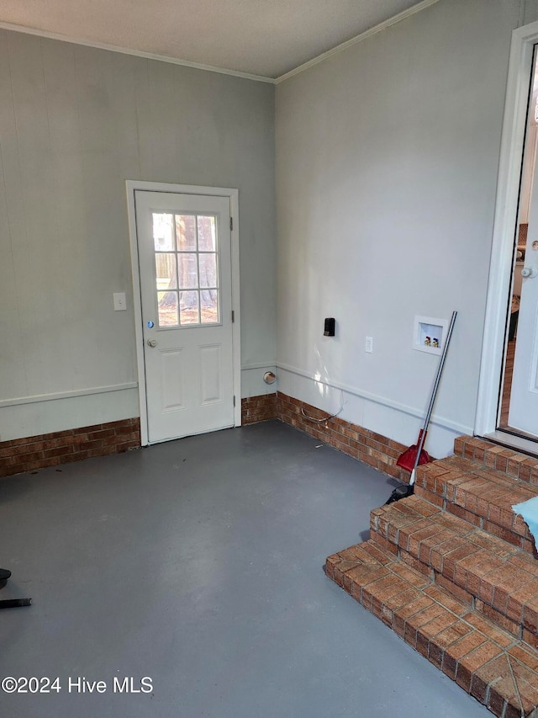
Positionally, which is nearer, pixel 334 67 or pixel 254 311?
pixel 334 67

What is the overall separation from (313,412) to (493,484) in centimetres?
196

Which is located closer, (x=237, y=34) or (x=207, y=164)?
(x=237, y=34)

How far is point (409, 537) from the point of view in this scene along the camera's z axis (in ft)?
7.63

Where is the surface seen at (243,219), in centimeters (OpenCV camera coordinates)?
(-23, -123, 425)

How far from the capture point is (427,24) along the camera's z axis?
2859mm

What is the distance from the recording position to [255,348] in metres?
4.54

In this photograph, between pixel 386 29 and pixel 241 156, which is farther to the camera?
pixel 241 156

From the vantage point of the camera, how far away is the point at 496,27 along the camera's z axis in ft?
8.23

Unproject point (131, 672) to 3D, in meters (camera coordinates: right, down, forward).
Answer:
(-0.54, 1.23, 1.89)

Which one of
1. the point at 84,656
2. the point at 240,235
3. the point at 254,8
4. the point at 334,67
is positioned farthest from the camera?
the point at 240,235

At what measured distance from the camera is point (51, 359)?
360 centimetres

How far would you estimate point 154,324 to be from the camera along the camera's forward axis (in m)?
3.94

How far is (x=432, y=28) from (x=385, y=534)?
2888 millimetres

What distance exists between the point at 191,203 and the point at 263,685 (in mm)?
3349

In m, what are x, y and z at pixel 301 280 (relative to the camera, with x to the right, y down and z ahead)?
(0.28, -0.69, 4.22)

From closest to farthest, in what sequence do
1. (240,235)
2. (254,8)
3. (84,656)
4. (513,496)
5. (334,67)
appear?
(84,656), (513,496), (254,8), (334,67), (240,235)

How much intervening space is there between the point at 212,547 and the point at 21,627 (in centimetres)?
97

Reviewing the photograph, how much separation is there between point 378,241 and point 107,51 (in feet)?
7.81

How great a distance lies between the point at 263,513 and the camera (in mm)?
3025

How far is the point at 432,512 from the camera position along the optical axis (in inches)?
100.0

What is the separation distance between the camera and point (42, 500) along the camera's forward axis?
10.5ft

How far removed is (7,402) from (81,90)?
7.53 feet
